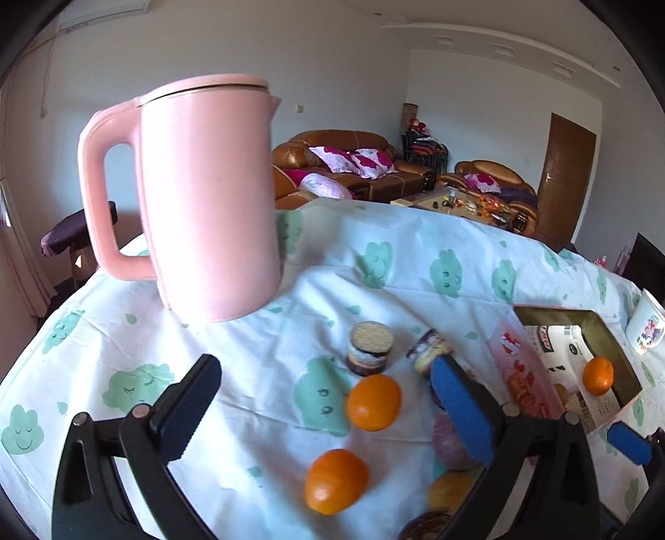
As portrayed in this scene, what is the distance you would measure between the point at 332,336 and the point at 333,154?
7.756 ft

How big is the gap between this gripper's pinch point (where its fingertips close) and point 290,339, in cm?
8.9

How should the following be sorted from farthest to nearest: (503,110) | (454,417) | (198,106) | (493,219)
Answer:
(503,110)
(493,219)
(198,106)
(454,417)

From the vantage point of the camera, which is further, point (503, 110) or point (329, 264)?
point (503, 110)

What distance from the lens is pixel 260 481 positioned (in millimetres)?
114

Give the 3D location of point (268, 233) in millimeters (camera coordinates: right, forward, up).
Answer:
(-54, 236, 48)

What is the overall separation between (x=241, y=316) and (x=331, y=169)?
2215mm

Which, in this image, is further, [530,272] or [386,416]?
[530,272]

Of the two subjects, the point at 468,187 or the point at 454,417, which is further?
the point at 468,187

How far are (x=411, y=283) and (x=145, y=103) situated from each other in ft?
1.069

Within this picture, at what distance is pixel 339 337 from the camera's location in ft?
0.716

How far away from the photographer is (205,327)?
221mm

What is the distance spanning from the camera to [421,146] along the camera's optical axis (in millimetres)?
3394

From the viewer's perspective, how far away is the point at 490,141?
3.033 metres

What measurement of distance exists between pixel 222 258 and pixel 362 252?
0.167 metres

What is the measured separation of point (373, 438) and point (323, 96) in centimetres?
326.7

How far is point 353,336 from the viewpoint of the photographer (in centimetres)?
18.5

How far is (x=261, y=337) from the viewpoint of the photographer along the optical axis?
0.708 ft

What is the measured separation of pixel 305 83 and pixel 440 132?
8.647 ft

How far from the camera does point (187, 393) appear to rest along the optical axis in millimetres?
74

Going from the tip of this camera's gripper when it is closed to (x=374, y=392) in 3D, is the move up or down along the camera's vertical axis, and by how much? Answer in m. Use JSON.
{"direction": "down", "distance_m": 0.033}

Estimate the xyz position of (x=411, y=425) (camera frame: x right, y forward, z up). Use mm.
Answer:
(62, 155, -101)

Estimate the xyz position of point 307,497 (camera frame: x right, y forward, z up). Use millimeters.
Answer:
(-10, 101, -116)

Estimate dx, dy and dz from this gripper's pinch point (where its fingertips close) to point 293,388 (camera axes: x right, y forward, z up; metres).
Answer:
(-0.023, 0.044, -0.042)

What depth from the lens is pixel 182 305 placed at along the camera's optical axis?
0.725ft

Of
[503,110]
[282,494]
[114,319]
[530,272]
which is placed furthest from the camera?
[503,110]

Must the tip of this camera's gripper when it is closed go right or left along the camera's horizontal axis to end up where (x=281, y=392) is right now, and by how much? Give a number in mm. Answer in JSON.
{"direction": "left", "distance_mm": 31}
